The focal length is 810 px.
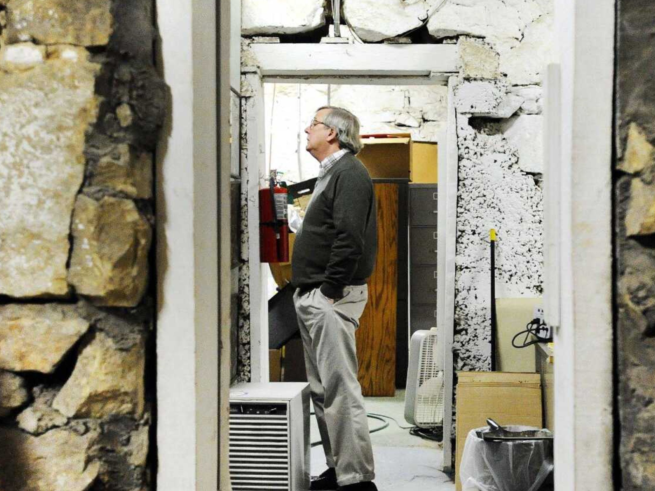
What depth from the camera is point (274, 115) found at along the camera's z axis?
245 inches

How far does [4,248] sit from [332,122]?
8.23ft

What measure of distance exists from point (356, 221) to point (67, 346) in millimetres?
2267

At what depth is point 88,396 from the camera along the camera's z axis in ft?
4.42

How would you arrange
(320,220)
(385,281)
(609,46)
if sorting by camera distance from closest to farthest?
(609,46) → (320,220) → (385,281)

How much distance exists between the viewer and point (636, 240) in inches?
53.3

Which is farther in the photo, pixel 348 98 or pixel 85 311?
pixel 348 98

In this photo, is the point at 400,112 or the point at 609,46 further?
the point at 400,112

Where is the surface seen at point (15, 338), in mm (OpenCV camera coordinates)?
(-527, 157, 1341)

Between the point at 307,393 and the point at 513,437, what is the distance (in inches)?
36.5

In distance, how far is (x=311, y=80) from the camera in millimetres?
3913

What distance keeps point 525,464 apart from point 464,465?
0.24m

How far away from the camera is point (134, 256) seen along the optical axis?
134 cm

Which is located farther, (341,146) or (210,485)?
(341,146)

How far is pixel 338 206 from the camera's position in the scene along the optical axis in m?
3.55

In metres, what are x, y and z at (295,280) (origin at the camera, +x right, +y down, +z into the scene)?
(-0.15, 0.16, 3.65)

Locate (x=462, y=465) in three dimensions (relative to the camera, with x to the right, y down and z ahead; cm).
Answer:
(55, 89, 332)

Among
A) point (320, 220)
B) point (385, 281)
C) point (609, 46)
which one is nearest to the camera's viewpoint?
point (609, 46)

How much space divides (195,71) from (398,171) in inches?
182

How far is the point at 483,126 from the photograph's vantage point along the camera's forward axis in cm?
391

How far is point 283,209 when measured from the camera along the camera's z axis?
3.91 meters

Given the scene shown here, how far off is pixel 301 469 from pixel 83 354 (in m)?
2.36

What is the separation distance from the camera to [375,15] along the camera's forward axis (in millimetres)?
3829
